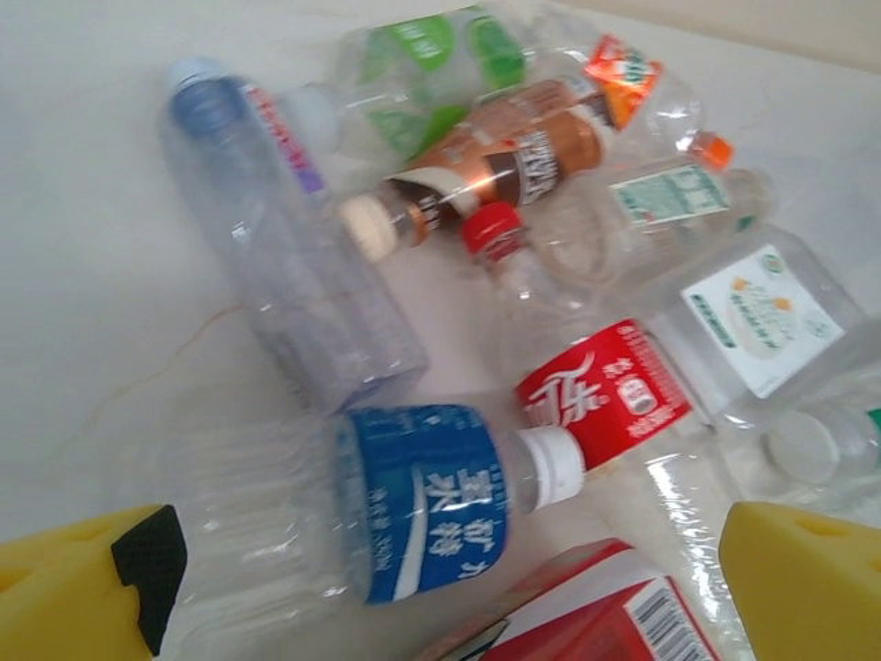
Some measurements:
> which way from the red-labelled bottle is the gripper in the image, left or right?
left
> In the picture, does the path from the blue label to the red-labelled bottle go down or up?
up
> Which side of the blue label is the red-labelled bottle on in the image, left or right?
right
